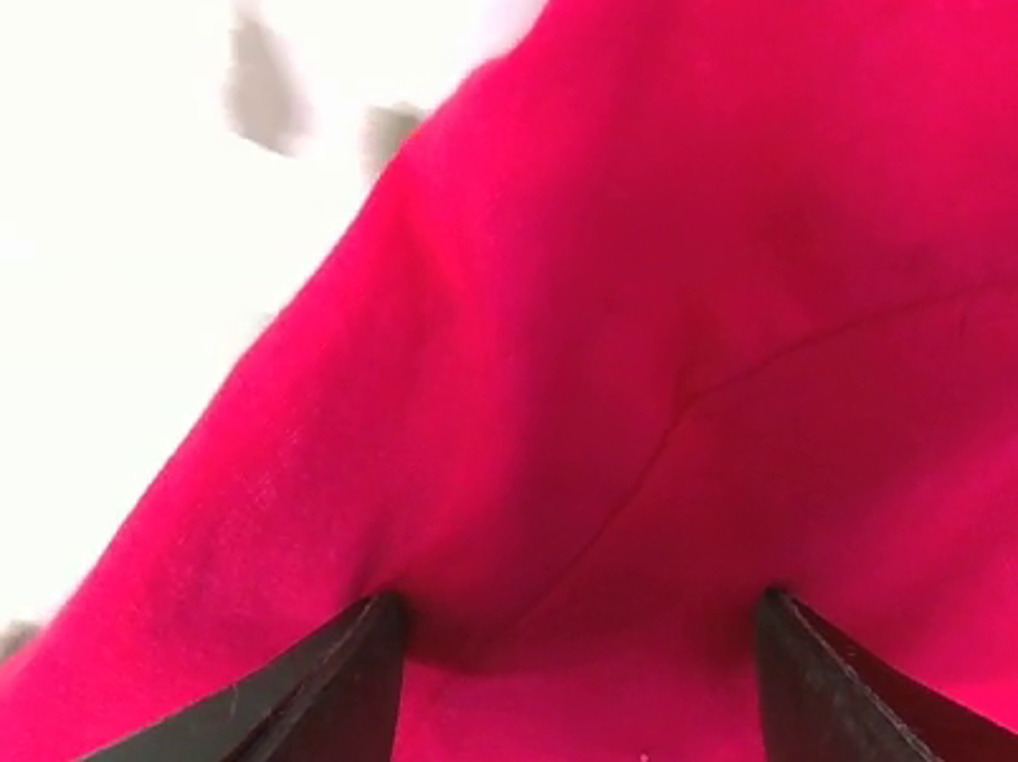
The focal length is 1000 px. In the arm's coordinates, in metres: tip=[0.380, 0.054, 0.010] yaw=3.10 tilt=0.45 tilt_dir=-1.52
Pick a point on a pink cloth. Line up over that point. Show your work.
Pink cloth: pixel (892, 249)
Going straight down, the gripper lands at: (573, 618)
Error right in the image ≈ 0.038 m
Error up in the image ≈ 0.056 m
Image right, in the arm's axes = (cos(yaw), sin(yaw)) = (cos(3.10), sin(3.10)) = (-0.999, 0.042)
Image up, in the arm's axes = (-sin(yaw), cos(yaw)) = (-0.042, -0.999)
Move = error right × image right + error up × image up = 0.038 × (-0.999, 0.042) + 0.056 × (-0.042, -0.999) = (-0.040, -0.054) m
Target = tip + move = (0.380, 0.054) + (-0.040, -0.054) = (0.340, 0.000) m
Length of the move = √((-0.040)² + (-0.054)²) = 0.067 m
Already lined up (within 0.02 m)? 0.067 ≥ 0.02, so no
